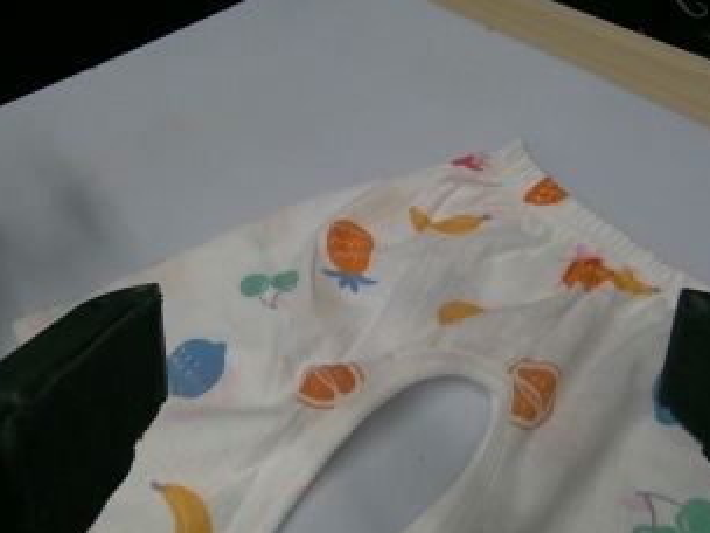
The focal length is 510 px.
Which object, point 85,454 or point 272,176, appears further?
point 272,176

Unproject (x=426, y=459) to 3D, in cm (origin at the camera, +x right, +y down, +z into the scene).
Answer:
(2.7, 7.3, 19.1)

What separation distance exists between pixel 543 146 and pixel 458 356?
0.15 m

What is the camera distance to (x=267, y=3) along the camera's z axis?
1.477 feet

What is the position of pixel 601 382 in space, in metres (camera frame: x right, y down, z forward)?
(0.092, 0.043, 0.188)

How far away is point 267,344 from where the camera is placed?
0.752ft

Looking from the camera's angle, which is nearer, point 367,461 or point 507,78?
point 367,461

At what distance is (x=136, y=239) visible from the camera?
287mm

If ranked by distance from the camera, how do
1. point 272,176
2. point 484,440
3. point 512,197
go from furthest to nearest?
point 272,176, point 512,197, point 484,440

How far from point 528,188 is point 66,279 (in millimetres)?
251

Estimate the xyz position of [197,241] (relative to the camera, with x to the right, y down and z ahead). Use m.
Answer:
(-0.087, -0.013, 0.279)

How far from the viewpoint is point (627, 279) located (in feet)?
0.71

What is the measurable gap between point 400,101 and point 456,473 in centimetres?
23.6

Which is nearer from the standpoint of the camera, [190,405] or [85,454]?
[85,454]

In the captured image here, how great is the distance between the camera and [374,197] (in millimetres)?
274

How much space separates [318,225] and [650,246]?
0.534ft

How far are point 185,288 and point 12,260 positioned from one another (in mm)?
116

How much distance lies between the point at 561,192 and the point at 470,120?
8.8cm

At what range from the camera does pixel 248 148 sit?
0.33 m

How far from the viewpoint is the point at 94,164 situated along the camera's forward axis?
0.34 metres

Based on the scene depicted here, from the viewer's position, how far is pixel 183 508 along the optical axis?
0.19 meters

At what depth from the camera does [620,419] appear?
0.19m

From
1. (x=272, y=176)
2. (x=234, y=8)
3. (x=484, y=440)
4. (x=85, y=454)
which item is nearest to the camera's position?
(x=85, y=454)
